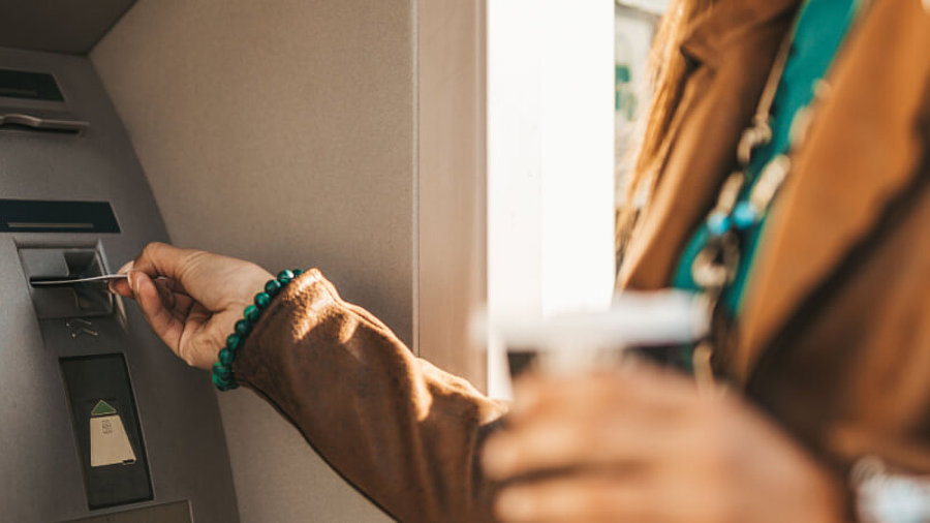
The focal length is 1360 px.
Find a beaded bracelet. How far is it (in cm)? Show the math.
Location: (246, 328)
Endpoints: (214, 383), (284, 270)
Apparent size = √((284 - 214)² + (383 - 270)²) = 133 px
Actual size ≈ 7.0 cm
Distance from the camera = focal length × actual size / apparent size = 1360 × 7.0 / 133 = 71.6 cm
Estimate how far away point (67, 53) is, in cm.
95.7
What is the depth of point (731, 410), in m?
0.431
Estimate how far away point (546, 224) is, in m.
0.700
